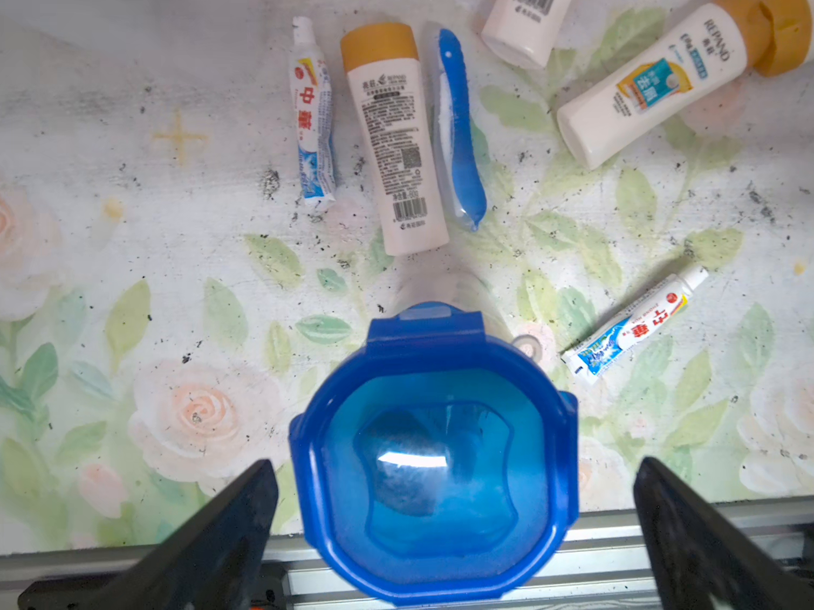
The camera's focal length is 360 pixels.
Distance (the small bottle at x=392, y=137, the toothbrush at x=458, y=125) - 4 centimetres
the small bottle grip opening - 4 centimetres
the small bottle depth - 20 centimetres
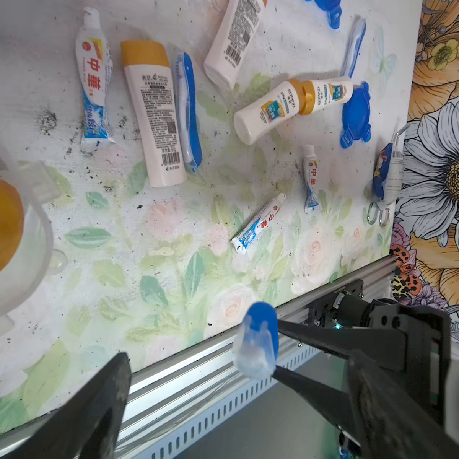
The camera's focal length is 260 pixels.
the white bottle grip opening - 4 centimetres
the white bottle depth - 23 centimetres
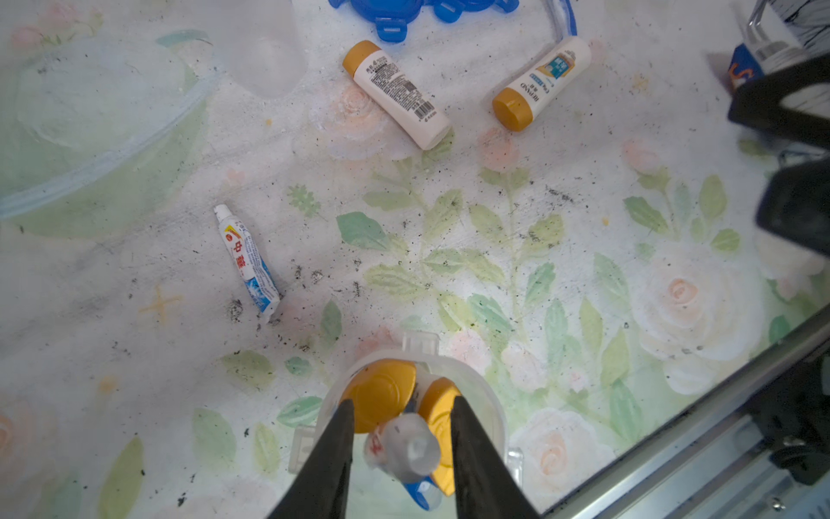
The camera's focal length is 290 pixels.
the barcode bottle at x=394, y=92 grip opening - 4 centimetres
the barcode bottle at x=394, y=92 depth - 27 centimetres
